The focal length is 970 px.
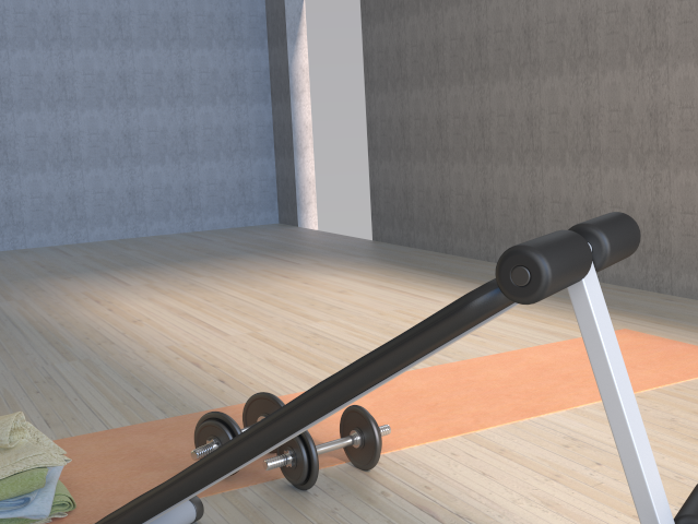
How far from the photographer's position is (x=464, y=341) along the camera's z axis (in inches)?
157

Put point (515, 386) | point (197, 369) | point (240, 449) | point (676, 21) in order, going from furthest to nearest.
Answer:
point (676, 21) → point (197, 369) → point (515, 386) → point (240, 449)

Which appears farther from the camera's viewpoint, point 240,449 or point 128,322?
point 128,322

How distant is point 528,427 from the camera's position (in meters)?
2.85

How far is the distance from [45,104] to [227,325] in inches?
171

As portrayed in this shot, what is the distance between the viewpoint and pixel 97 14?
8.23 meters

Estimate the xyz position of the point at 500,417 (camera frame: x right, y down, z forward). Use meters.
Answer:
(0.46, 0.48, 2.96)

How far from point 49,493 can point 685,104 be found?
3339 millimetres

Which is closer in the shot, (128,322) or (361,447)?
(361,447)

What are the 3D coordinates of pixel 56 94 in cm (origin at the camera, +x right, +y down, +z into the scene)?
(-242, -139, 816)

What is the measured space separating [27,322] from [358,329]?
175 centimetres

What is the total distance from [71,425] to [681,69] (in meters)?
3.09

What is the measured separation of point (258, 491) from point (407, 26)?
15.5 feet

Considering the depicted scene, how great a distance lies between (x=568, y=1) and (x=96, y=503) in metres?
3.75

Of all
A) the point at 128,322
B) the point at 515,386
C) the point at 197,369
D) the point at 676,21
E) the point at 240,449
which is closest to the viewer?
the point at 240,449

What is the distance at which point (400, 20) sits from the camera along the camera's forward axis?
22.0ft

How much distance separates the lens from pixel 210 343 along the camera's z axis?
13.9ft

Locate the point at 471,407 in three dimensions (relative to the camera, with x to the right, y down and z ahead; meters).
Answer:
(0.39, 0.46, 3.07)

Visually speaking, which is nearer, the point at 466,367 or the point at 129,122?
the point at 466,367

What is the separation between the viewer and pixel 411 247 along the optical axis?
695 cm

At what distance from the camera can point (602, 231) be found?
1481mm

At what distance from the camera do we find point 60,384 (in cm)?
370

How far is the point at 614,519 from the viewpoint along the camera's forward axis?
7.16ft
